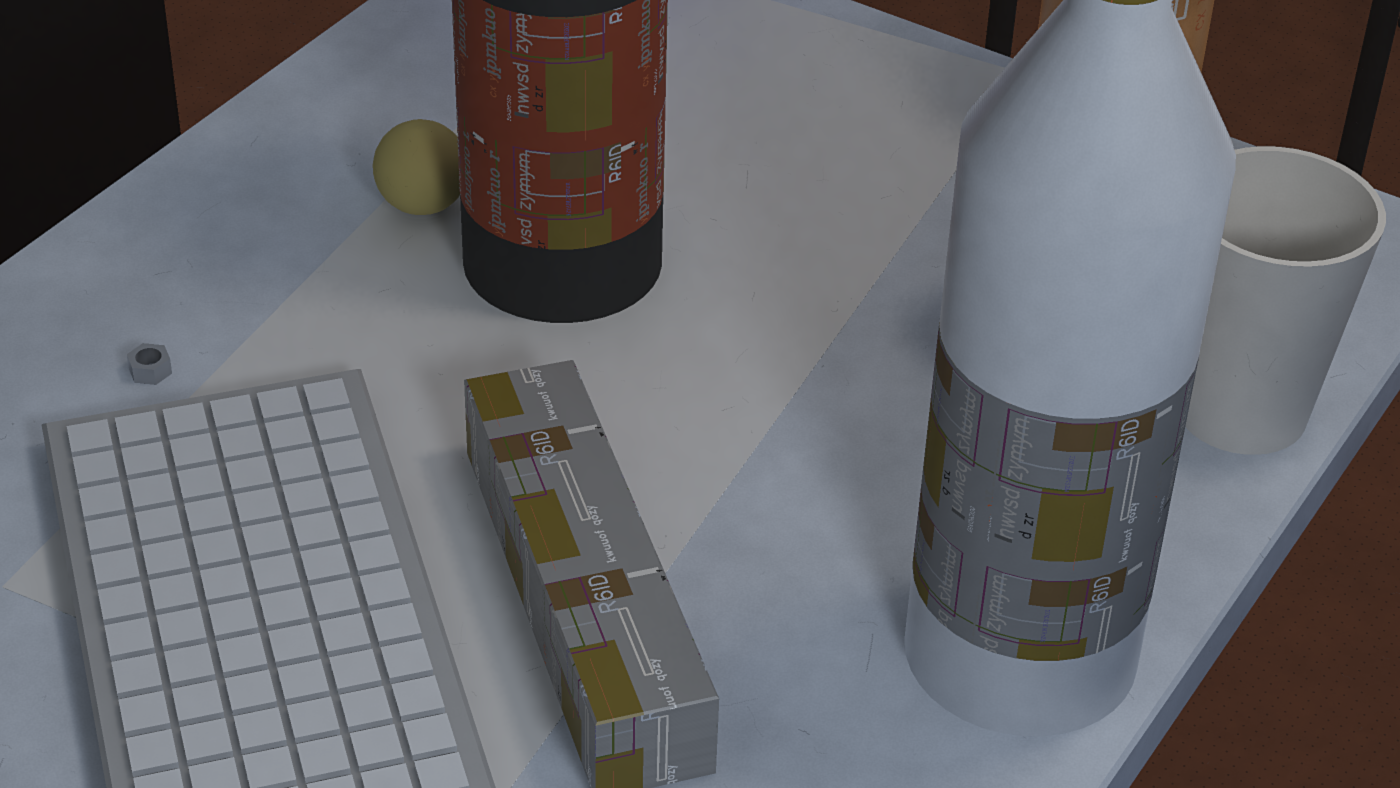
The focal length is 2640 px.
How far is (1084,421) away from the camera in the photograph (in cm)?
86.3

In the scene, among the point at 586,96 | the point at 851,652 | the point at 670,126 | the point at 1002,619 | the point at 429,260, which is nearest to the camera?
the point at 1002,619

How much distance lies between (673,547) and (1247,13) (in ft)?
7.018

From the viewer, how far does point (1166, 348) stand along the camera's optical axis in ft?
2.798

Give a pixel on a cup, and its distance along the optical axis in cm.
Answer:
(1278, 301), 101.9 cm

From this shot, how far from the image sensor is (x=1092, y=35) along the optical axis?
2.627ft

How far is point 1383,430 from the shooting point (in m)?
2.477

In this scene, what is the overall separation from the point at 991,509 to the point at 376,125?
45.6 cm

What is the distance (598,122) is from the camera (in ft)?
3.511

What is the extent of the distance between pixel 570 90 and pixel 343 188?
0.614 feet

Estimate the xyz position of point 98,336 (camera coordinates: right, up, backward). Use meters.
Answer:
(-0.255, 0.024, -1.121)

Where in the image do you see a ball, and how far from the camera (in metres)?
(418, 167), 1.160 metres

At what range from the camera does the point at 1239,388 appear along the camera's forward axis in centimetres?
105.7

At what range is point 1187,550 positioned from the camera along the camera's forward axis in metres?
1.040

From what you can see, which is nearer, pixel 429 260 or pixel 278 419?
pixel 278 419

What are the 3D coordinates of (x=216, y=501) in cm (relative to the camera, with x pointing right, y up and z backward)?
(-18.7, -4.2, -102.1)

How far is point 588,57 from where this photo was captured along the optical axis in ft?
3.438

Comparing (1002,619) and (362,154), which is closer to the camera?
(1002,619)

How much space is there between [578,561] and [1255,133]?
2.004 m
